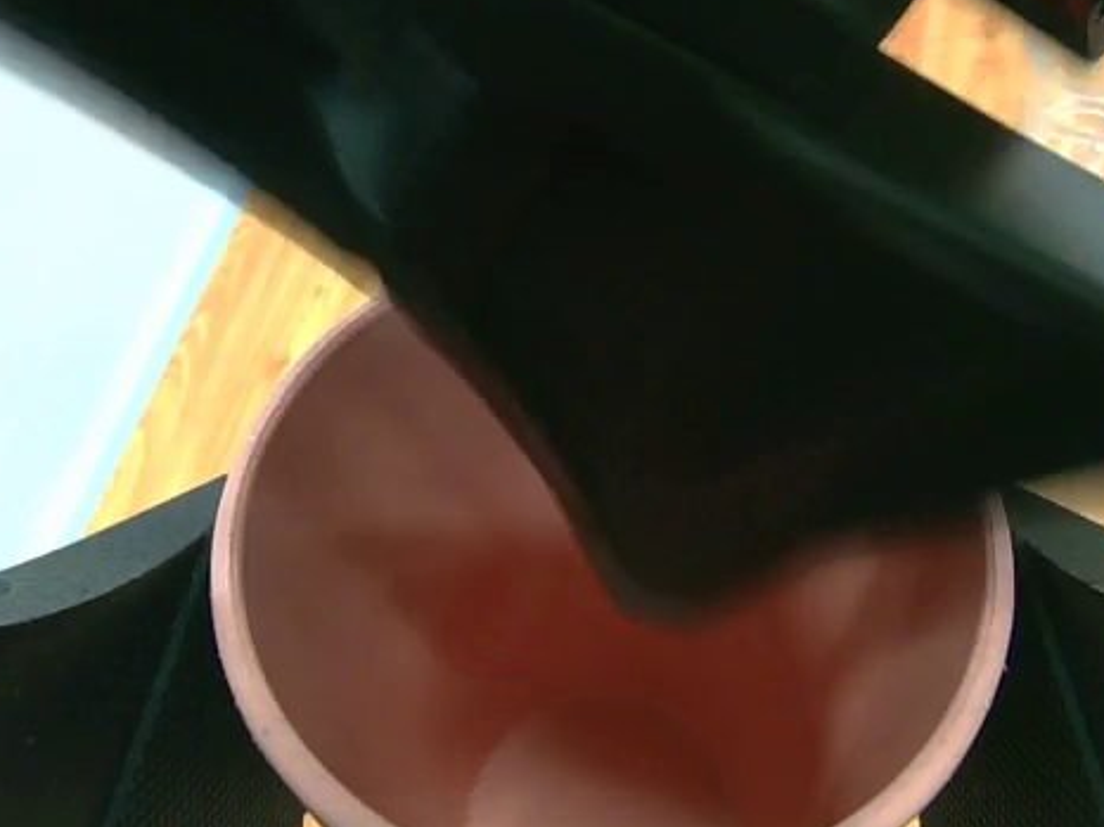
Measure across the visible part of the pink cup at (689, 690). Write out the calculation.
Real size ~ 7.0 cm
Edge pixels: (216, 535), (949, 776)
Size in the image = sqrt((949 - 216)**2 + (776 - 535)**2) = 772 px
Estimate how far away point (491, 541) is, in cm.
13.2
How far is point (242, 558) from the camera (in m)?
0.088
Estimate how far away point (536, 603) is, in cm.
14.2
